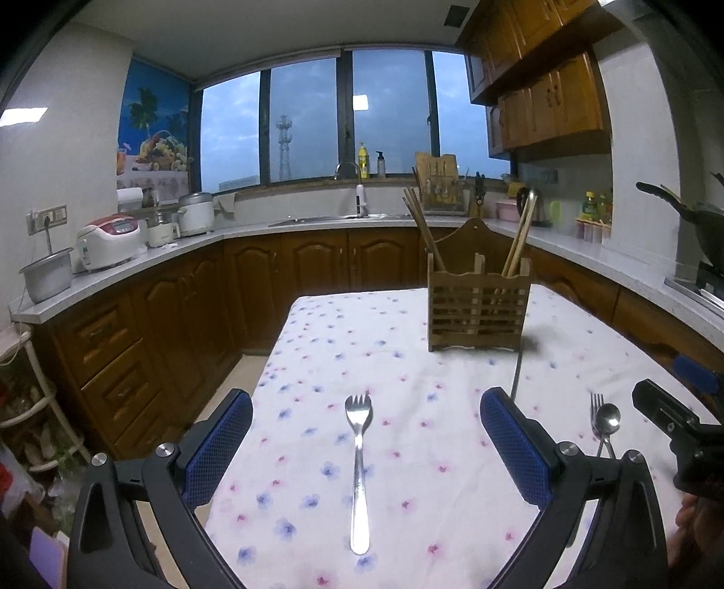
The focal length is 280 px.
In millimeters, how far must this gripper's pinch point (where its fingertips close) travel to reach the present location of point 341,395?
203

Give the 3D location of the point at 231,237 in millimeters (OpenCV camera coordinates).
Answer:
(-743, -400, 1387)

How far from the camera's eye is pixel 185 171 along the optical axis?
69.69 inches

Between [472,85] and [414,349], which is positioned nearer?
[414,349]

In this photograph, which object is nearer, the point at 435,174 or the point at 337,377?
the point at 337,377

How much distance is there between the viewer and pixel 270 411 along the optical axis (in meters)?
0.295

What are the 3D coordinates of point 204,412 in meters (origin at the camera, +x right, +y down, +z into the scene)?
(-0.813, 0.520, 1.181)

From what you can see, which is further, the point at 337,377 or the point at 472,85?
the point at 472,85

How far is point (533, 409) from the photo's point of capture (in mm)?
265

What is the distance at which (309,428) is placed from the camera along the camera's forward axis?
0.888 ft

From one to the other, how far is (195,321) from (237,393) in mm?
1337

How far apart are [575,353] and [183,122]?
2.762m

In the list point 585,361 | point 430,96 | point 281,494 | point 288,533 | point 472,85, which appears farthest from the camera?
point 430,96

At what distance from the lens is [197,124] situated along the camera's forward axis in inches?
66.89

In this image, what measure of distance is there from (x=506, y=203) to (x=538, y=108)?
27.96 inches

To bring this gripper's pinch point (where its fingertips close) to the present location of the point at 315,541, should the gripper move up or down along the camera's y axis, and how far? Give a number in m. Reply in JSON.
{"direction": "down", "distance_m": 0.138}

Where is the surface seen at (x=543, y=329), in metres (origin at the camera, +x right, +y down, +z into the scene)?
(0.324, 0.036, 0.437)

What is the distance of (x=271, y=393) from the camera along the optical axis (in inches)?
12.78

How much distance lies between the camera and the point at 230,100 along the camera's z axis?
5.482ft

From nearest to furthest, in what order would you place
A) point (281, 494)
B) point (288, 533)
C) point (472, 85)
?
point (288, 533), point (281, 494), point (472, 85)

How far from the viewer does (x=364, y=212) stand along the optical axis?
5.727ft

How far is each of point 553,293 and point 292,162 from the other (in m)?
1.999

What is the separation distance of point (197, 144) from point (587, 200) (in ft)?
9.275

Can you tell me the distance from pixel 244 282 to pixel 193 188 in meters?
1.245

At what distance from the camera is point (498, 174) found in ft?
6.128

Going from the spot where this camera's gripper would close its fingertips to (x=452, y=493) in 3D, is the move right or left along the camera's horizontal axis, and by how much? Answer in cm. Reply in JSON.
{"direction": "right", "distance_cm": 7.2}

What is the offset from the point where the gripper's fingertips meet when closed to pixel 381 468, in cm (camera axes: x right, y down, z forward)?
(1.4, 10.7, 9.1)
